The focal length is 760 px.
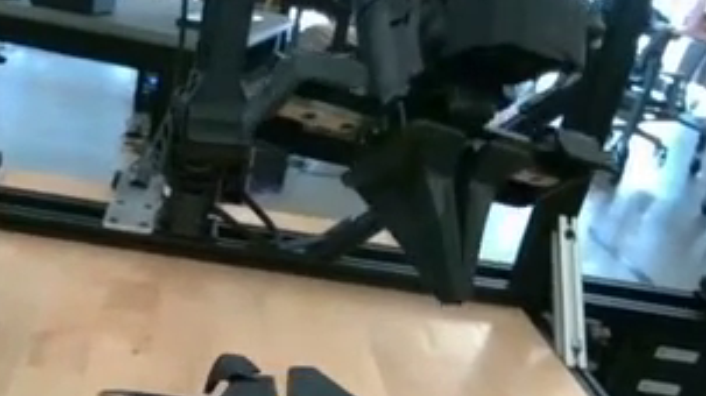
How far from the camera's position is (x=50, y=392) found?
1.567 ft

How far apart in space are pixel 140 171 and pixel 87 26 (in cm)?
41.0

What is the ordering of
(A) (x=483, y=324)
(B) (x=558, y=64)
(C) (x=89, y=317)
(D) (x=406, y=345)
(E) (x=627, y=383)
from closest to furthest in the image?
(B) (x=558, y=64) < (C) (x=89, y=317) < (D) (x=406, y=345) < (A) (x=483, y=324) < (E) (x=627, y=383)

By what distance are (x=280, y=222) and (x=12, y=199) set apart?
30.8cm

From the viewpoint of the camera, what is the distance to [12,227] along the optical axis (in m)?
0.705

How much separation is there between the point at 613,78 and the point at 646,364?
0.312 m

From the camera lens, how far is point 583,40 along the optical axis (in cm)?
35.0

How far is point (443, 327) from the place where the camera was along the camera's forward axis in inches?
28.74

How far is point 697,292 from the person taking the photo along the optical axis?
0.910m

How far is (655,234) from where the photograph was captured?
375.4cm

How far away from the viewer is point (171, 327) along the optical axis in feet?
1.973

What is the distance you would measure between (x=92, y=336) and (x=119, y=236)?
0.602ft

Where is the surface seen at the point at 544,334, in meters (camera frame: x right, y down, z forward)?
(0.181, 0.135, 0.775)

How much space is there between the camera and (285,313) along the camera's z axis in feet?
2.234

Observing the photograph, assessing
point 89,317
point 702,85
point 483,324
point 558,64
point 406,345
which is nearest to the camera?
point 558,64

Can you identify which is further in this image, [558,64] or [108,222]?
[108,222]

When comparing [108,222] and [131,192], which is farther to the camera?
[131,192]

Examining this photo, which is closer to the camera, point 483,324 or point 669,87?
point 483,324

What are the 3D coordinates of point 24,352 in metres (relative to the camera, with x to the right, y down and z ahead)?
(-0.240, 0.113, 0.514)

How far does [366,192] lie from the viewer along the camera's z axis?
0.375 metres

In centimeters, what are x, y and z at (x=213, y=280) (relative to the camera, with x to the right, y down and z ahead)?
(-13.4, 7.9, 70.8)

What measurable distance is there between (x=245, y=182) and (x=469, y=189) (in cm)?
43.2

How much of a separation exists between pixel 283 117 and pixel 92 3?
3.143ft
